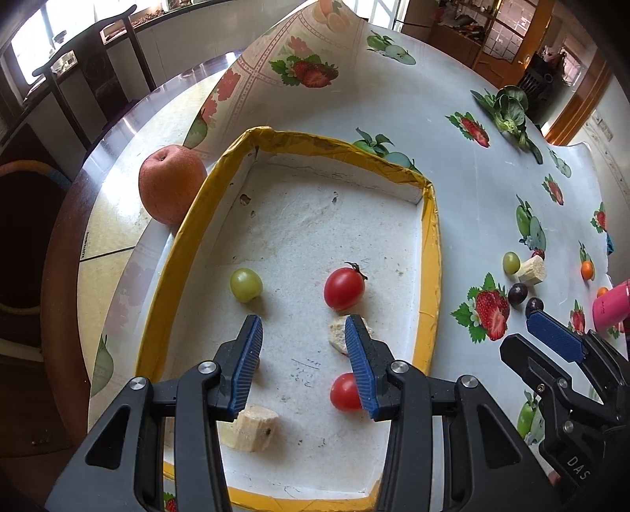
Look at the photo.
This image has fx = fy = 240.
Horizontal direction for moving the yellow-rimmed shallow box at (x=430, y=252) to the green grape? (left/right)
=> left
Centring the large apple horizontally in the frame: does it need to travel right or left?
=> right
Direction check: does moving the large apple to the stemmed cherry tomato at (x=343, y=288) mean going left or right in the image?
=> right
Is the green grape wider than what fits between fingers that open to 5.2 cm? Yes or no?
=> no
